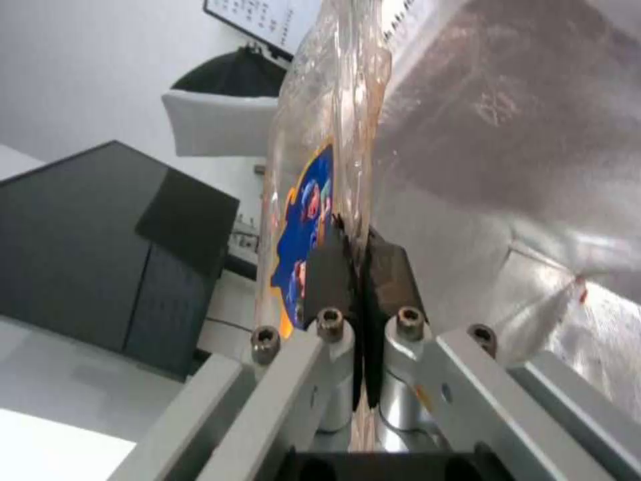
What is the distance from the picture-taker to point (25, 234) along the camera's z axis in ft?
2.551

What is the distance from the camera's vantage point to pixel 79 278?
0.755 metres

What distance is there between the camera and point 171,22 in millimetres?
2344

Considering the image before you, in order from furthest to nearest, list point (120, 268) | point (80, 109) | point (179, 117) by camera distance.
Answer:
point (80, 109) > point (179, 117) > point (120, 268)

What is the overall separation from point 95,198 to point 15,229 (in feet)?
0.869

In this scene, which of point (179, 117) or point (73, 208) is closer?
point (73, 208)

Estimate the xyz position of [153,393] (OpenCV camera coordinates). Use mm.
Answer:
(-432, 293, 828)

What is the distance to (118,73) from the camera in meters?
2.383

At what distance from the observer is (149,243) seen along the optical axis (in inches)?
38.85

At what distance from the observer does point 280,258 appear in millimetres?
167

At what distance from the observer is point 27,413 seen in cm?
67.8

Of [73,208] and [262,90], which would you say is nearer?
[73,208]

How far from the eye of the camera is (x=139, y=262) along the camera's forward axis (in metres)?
0.902

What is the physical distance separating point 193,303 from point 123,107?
2.137m

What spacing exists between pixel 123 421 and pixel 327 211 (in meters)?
0.829

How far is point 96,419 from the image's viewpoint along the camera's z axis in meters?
0.726

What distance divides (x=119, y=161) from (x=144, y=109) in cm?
140.2

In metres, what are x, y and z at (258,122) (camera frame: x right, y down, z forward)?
(-0.308, -0.427, 1.558)

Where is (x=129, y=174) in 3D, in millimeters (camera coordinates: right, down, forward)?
(-749, -195, 1251)

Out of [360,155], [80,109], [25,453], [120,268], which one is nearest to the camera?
[360,155]

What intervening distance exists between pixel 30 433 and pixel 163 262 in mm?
404

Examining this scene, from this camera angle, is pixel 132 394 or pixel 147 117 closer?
pixel 132 394

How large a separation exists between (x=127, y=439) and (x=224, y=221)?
28.17 inches
